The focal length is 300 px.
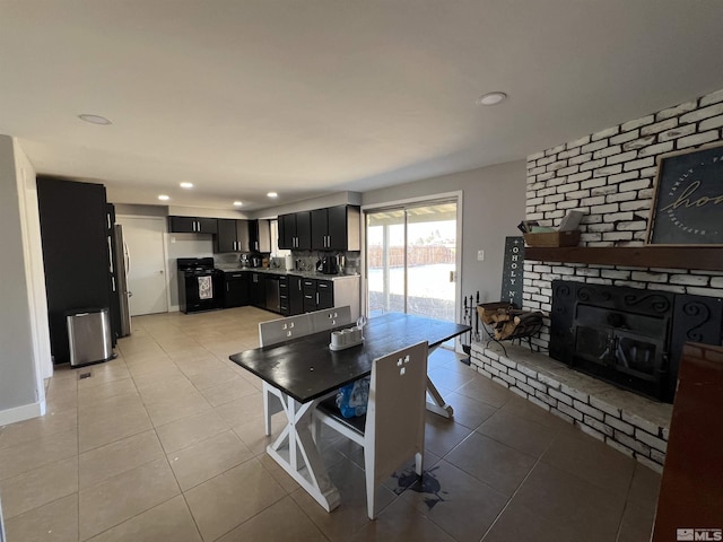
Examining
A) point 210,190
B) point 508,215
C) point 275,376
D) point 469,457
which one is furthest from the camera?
point 210,190

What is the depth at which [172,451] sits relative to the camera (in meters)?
2.13

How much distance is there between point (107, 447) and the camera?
2.16 metres

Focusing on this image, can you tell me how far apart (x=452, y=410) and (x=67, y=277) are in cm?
465

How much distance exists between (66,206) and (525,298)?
5.42m

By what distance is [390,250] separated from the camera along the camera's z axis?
4922 millimetres

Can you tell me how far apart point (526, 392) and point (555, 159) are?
7.08 ft

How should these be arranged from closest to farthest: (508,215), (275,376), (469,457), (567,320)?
1. (275,376)
2. (469,457)
3. (567,320)
4. (508,215)

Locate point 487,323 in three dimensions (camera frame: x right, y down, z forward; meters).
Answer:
(1.24, 0.52, 3.00)

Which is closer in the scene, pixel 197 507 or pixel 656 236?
pixel 197 507

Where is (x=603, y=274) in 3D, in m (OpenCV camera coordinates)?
(2.02, 0.03, 2.53)

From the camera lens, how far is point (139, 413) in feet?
8.51

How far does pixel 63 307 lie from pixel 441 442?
4.57 metres

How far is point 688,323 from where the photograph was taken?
203 cm

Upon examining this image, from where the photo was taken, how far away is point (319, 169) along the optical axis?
11.7 ft

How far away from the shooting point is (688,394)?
0.87m

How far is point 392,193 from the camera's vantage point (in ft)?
15.1

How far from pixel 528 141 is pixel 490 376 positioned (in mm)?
2277

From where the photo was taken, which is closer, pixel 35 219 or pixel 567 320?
pixel 567 320

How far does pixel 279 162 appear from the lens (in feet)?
10.6

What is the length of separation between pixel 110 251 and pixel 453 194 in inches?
182

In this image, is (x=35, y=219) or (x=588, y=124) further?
(x=35, y=219)

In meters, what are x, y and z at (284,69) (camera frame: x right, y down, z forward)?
(-0.39, -1.03, 1.55)
